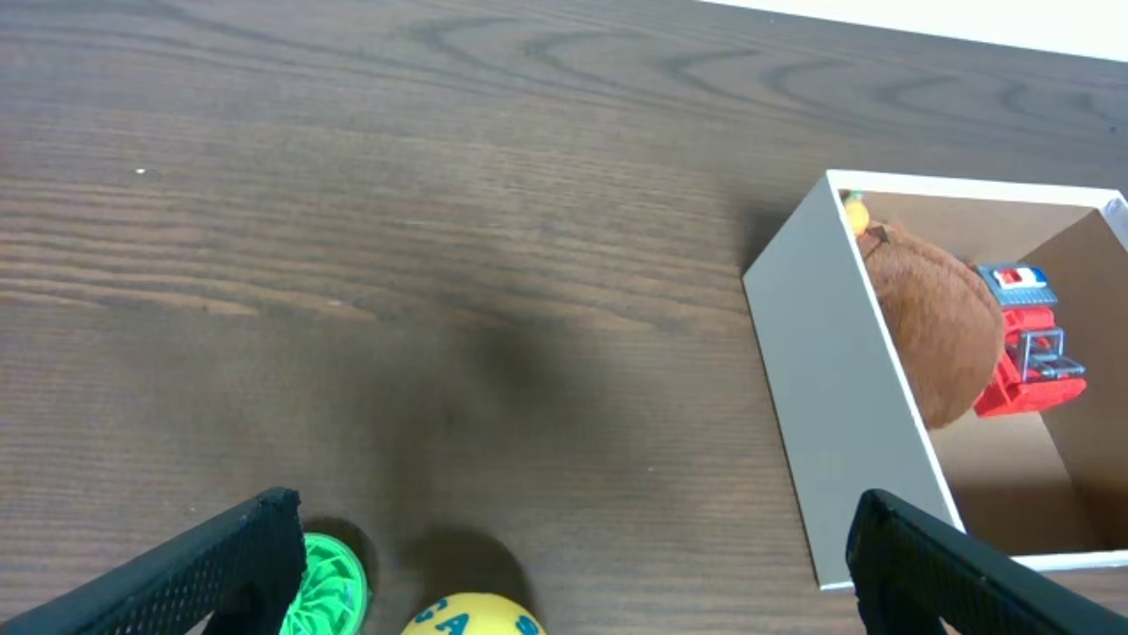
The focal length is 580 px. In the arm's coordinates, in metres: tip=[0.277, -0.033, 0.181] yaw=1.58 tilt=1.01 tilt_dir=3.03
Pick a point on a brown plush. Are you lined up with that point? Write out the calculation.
Brown plush: pixel (942, 311)
Going straight down, the gripper lands at: (497, 598)
Offset right in the picture ~ 0.202 m
Offset up in the picture ~ 0.125 m
Picture right, in the arm's axes = (cos(yaw), sin(yaw)) = (cos(1.58), sin(1.58)) = (-0.009, 1.000)
Picture up, in the arm's axes = (-sin(yaw), cos(yaw)) = (-1.000, -0.009)
Move = offset right * picture right + offset up * picture up = 0.202 * (-0.009, 1.000) + 0.125 * (-1.000, -0.009) = (-0.127, 0.201) m
Goal = tip + move = (0.277, -0.033) + (-0.127, 0.201) = (0.150, 0.168) m
Distance to move = sqrt((-0.127)**2 + 0.201**2) = 0.238 m
Lined up (within 0.02 m)? 0.238 >= 0.02, so no
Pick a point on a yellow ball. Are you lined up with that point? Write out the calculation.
Yellow ball: pixel (855, 209)
Going straight down, the gripper lands at: (497, 598)
Offset right in the picture ~ 0.170 m
Offset up in the picture ~ 0.182 m
Picture right, in the arm's axes = (cos(yaw), sin(yaw)) = (cos(1.58), sin(1.58)) = (-0.009, 1.000)
Picture up, in the arm's axes = (-sin(yaw), cos(yaw)) = (-1.000, -0.009)
Move = offset right * picture right + offset up * picture up = 0.170 * (-0.009, 1.000) + 0.182 * (-1.000, -0.009) = (-0.184, 0.168) m
Goal = tip + move = (0.277, -0.033) + (-0.184, 0.168) = (0.093, 0.135) m
Distance to move = sqrt((-0.184)**2 + 0.168**2) = 0.249 m
Lined up (within 0.02 m)? 0.249 >= 0.02, so no
